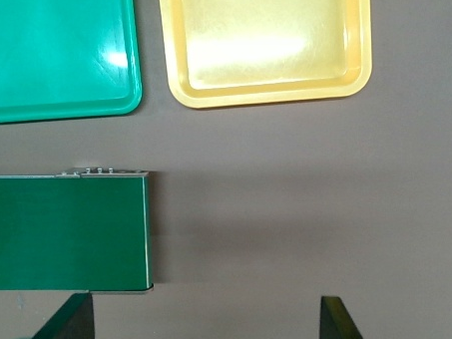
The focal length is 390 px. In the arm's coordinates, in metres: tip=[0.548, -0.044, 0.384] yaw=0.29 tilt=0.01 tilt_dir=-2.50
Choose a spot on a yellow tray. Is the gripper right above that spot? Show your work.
Yellow tray: at (265, 11)
Going straight down, the gripper lands at: (228, 175)
Gap right in the picture ≈ 0.054 m
Gap up in the picture ≈ 0.220 m
Picture right, in the arm's axes = (cos(yaw), sin(yaw)) = (cos(0.29), sin(0.29)) = (0.958, 0.286)
Picture up, in the arm's axes = (-sin(yaw), cos(yaw)) = (-0.286, 0.958)
Move = gap right · picture right + gap up · picture up = 0.054 · (0.958, 0.286) + 0.220 · (-0.286, 0.958) = (-0.011, 0.226) m
New position = tip + move = (0.548, -0.044) + (-0.011, 0.226) = (0.537, 0.182) m
Length of the move = √((-0.011)² + 0.226²) = 0.226 m
Lined up (within 0.02 m)? 0.226 ≥ 0.02, so no
